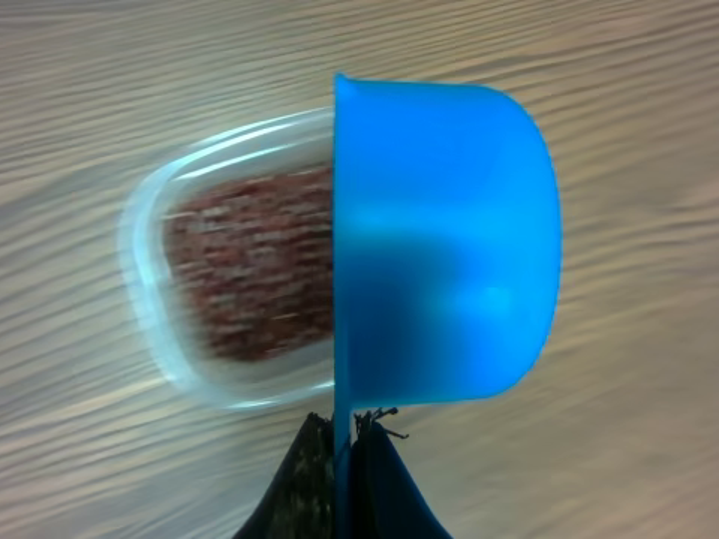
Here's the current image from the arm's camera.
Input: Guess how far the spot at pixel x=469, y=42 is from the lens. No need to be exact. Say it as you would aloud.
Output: Three hundred one millimetres
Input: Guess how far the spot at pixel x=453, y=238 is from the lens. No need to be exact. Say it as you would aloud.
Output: Ninety-one millimetres
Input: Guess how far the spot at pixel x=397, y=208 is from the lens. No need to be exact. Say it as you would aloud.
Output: Ninety millimetres
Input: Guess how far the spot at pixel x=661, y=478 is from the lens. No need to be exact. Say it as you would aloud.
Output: Three hundred twenty-four millimetres
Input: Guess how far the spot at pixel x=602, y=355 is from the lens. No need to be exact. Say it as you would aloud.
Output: Three hundred seventeen millimetres
